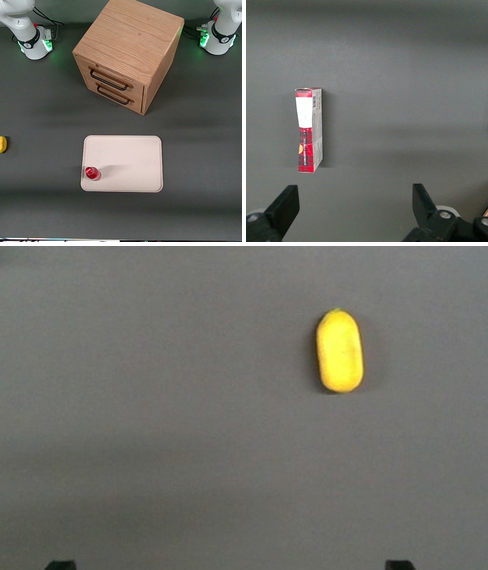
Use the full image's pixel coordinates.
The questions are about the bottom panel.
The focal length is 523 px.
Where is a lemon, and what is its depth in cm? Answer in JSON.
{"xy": [339, 351], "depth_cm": 52.3}
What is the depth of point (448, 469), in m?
0.599
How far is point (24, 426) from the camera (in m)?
0.580
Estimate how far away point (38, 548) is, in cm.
60.7
